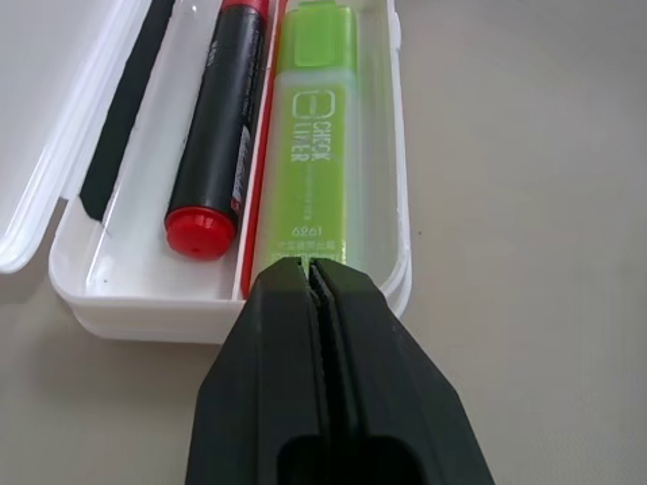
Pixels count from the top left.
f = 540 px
Input: the lime-green highlighter how wide
Answer in cm. Use a full sentence.
Output: In reality, the lime-green highlighter is 2.5 cm wide.
Input: Depth to the lime-green highlighter, please. Answer in cm. Use a full sentence.
Output: The lime-green highlighter sits 13.3 cm from the camera.
